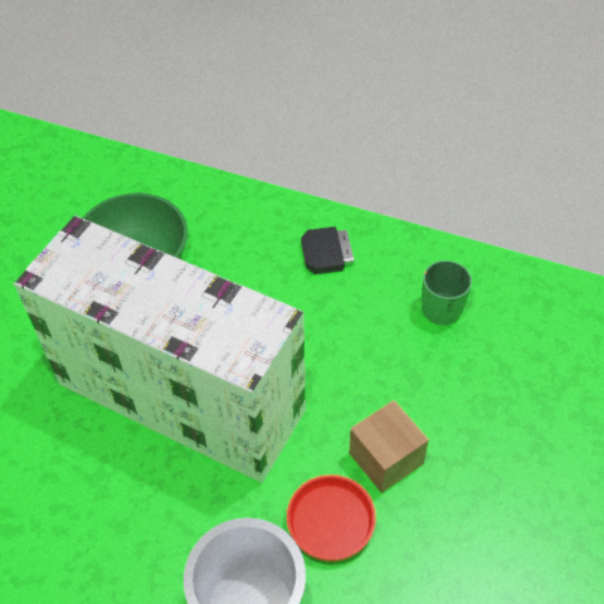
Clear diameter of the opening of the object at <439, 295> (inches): 1.3
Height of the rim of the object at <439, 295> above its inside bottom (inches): 1.3
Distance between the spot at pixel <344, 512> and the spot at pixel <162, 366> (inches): 6.0
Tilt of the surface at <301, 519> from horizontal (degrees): 1
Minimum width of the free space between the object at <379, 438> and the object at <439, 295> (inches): 3.5
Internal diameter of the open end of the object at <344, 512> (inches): 2.0
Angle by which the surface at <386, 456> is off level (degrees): 0
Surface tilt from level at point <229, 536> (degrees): 87
